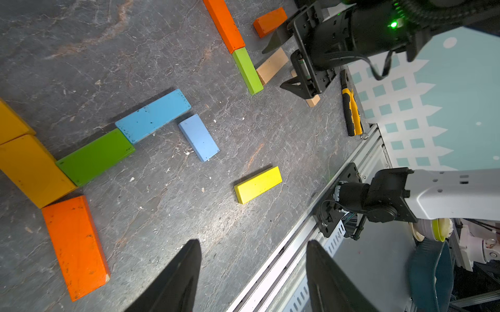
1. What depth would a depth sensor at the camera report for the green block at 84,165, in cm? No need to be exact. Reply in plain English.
The green block at 84,165 sits about 18cm away.
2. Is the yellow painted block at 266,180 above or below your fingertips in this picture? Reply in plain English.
In the picture, the yellow painted block at 266,180 is above the fingertips.
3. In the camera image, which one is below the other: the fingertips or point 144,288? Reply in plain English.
Point 144,288 appears below the fingertips in the camera image.
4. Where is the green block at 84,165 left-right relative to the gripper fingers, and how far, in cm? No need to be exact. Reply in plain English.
That's 17cm left.
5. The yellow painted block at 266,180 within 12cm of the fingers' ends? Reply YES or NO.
NO.
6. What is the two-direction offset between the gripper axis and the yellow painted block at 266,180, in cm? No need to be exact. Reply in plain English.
Shift 2cm right and 9cm down.
